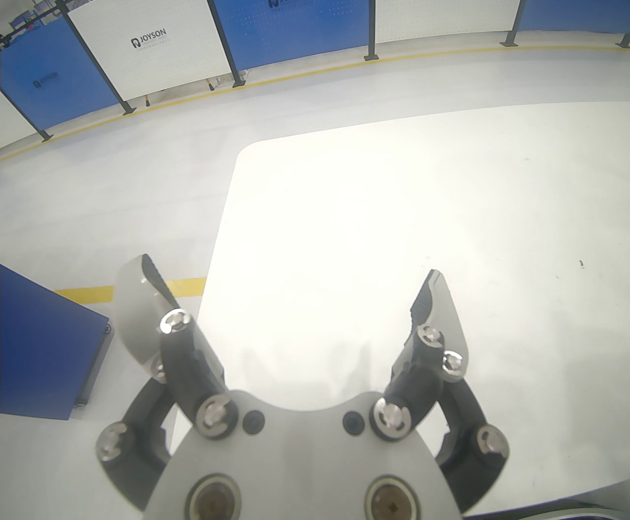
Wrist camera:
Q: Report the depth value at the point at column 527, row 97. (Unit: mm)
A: about 1665 mm
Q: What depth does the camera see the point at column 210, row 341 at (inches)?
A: about 11.2 in
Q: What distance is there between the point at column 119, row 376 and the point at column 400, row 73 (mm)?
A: about 3194 mm
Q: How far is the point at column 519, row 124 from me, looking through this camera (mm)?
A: about 425 mm
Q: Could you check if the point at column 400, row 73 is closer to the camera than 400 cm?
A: yes
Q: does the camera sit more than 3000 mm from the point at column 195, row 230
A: no
